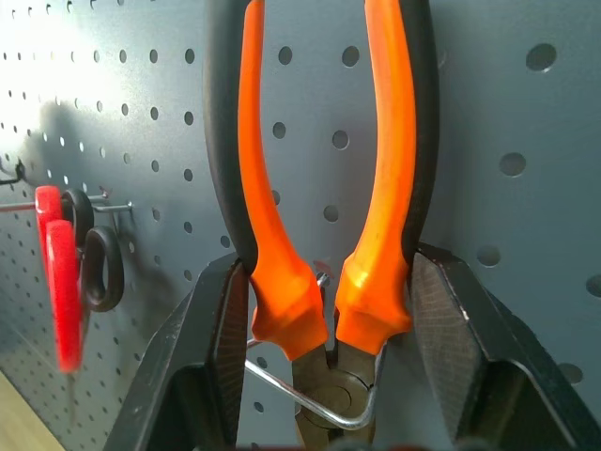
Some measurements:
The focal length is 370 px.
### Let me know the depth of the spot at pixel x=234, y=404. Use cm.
~7.4 centimetres.

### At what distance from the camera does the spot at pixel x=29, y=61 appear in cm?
~23.7 centimetres.

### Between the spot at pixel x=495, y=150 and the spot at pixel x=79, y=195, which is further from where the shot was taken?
The spot at pixel x=79, y=195.

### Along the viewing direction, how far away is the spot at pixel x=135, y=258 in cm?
~20.4 centimetres.

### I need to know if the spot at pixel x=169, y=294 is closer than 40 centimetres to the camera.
Yes.

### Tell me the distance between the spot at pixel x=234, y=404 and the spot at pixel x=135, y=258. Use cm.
~15.2 centimetres.

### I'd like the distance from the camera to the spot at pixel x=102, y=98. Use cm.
~19.4 centimetres.

